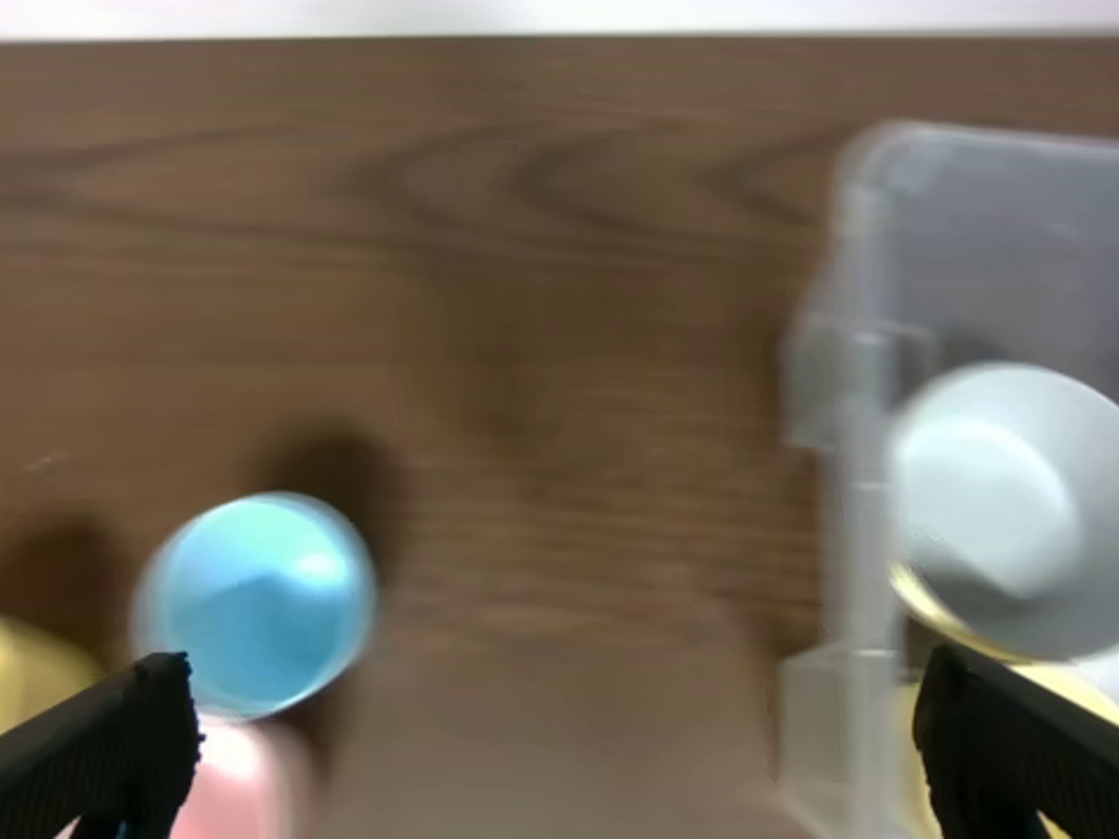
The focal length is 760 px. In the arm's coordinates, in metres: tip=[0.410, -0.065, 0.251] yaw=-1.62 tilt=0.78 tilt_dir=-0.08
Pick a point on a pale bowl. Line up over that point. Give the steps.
Pale bowl: pixel (1026, 513)
Going straight down, the gripper lands at: (518, 676)
Offset right in the picture ≈ 0.229 m
Offset up in the picture ≈ 0.070 m
Picture right, in the arm's axes = (cos(yaw), sin(yaw)) = (cos(-1.62), sin(-1.62)) = (-0.049, -0.999)
Picture up, in the arm's axes = (-sin(yaw), cos(yaw)) = (0.999, -0.049)
Move = offset right × picture right + offset up × picture up = 0.229 × (-0.049, -0.999) + 0.070 × (0.999, -0.049) = (0.059, -0.232) m
Target = tip + move = (0.410, -0.065) + (0.059, -0.232) = (0.469, -0.297) m
Distance to move = √(0.059² + (-0.232)²) = 0.239 m
Lined up to begin with (within 0.02 m)? 0.239 ≥ 0.02, so no
